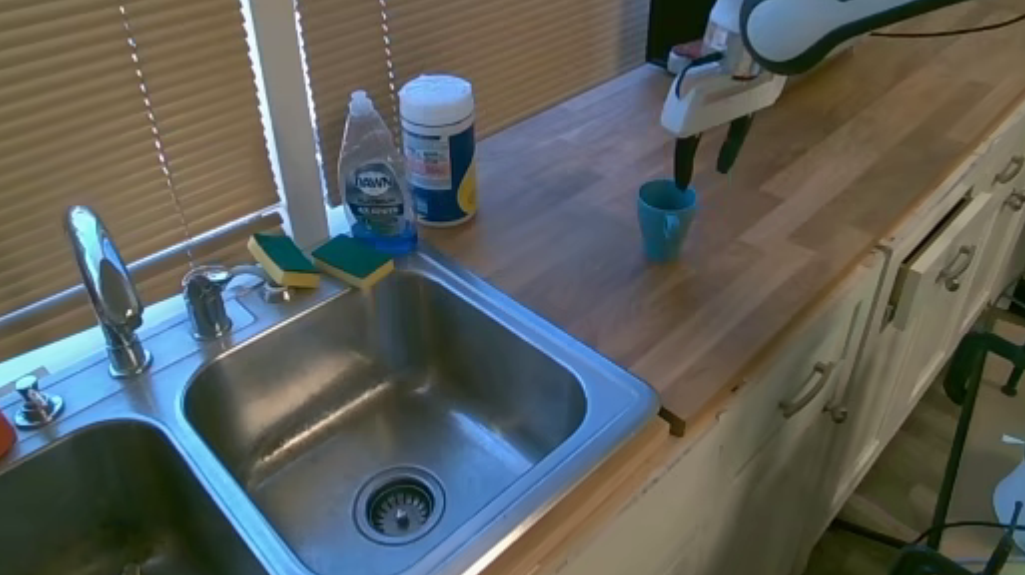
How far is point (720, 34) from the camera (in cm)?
92.3
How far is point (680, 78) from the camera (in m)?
0.91
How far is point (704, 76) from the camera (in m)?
0.92
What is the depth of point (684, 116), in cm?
93.0
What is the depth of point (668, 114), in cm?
94.5
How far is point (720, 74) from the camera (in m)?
0.93
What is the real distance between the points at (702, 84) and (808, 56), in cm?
15.7
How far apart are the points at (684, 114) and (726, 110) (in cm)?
8.1
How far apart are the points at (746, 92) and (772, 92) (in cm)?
6.0
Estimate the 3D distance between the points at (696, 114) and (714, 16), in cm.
11.5
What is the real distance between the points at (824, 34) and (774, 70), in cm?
6.6
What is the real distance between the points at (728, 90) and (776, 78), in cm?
9.3
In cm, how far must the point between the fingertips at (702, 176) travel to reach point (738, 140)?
6.6
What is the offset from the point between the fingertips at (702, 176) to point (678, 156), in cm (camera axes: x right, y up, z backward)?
-4.3, 2.5, 5.1
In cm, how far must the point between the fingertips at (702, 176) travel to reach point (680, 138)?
9.5
